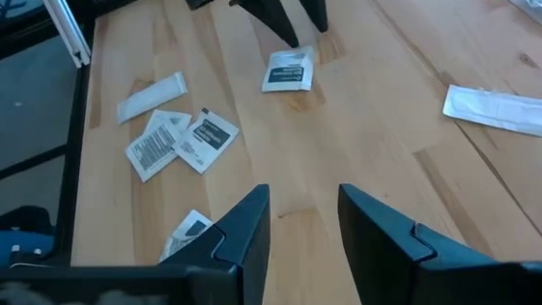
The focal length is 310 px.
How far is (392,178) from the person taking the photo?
247 mm

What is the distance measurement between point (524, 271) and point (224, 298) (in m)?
0.039

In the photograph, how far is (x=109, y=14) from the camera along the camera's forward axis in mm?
500

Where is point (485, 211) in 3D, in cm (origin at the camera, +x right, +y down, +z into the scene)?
(15.2, 4.2, 21.6)

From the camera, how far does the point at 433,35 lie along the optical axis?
30.4 cm

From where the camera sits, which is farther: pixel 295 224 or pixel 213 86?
pixel 213 86

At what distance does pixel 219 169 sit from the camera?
29.7 cm

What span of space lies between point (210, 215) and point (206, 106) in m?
0.124

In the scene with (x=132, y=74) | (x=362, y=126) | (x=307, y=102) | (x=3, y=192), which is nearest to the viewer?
(x=362, y=126)

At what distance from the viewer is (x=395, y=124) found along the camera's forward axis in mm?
268

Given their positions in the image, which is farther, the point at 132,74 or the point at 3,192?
the point at 3,192

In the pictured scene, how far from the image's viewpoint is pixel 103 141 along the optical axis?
359 millimetres

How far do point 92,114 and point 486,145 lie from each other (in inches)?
16.40

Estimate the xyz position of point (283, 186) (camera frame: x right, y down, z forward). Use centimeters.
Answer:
(1.1, 2.9, 27.0)

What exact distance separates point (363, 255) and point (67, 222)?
32.7cm

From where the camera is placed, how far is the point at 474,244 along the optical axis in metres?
0.209

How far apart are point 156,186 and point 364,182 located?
0.639ft

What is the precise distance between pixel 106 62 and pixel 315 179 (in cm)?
34.6

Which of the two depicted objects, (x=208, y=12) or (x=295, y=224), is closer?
(x=295, y=224)

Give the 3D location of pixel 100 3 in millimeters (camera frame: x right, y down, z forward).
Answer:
(-264, -232, 491)

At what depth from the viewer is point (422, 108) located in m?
0.269

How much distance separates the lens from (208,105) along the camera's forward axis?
342 mm

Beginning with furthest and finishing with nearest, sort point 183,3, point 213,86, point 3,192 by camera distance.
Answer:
point 3,192 → point 183,3 → point 213,86
